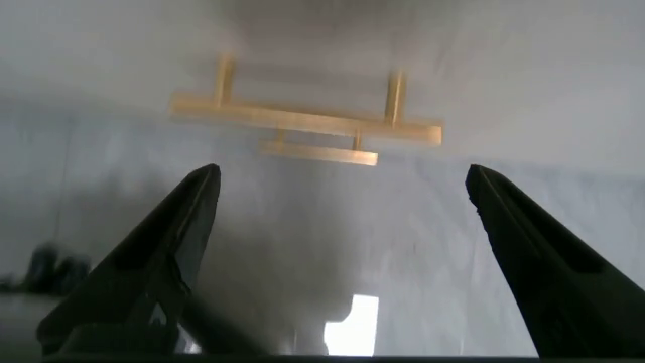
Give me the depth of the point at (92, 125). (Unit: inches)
The camera sees the point at (92, 125) at a depth of 24.0 inches.
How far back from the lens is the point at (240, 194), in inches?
The point at (240, 194) lies at roughly 23.7 inches from the camera.
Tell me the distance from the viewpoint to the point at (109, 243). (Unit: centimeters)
Relative to the camera, the point at (109, 243) sits at a depth of 60.3 centimeters.
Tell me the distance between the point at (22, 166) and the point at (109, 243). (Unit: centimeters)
The 3D distance between the point at (22, 166) and the point at (109, 243) comes to 21.8 centimeters.
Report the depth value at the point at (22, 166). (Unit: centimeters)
The distance from the camera to the point at (22, 166) is 60.8 centimeters.
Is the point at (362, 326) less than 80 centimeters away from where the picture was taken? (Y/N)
Y
